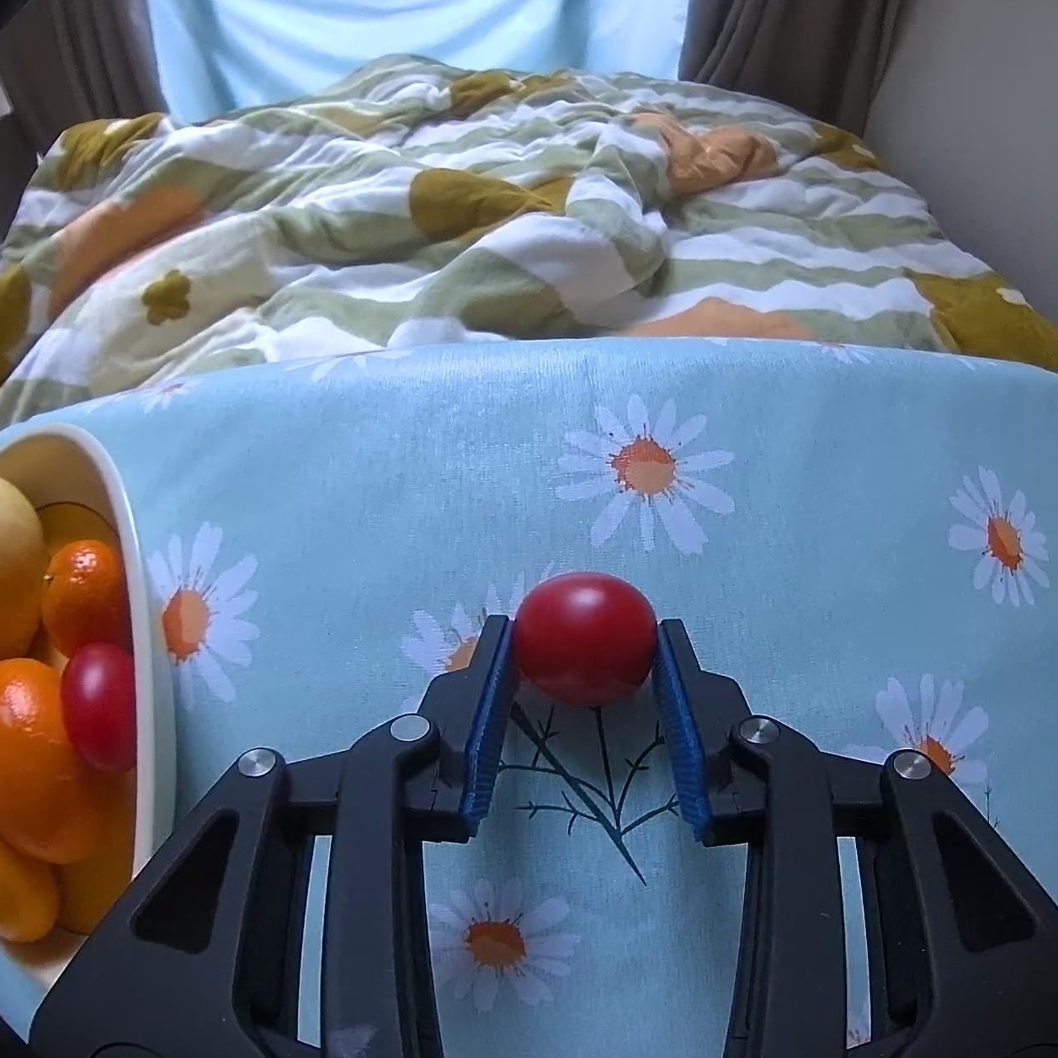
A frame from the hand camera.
Input: the red tomato seen at (582, 629), width
Give it in millimeters.
Output: 32
Input: Can you tell how far the red tomato seen at (582, 629) is from the camera? Give it in millimeters.
Output: 107
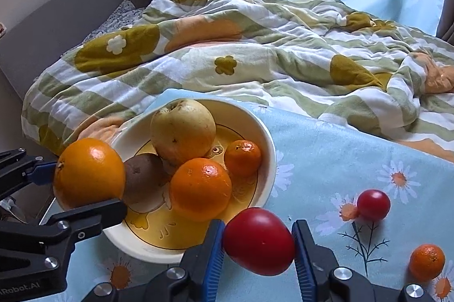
Input: Can you tell how far the bowl is from the camera? Give it in millimeters.
Output: 222
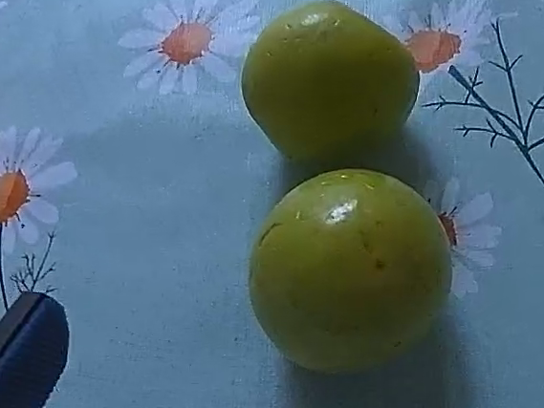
Input: Can you tell how far the large green fruit seen at (351, 257) is from the camera? Give it in millimeters.
Output: 128
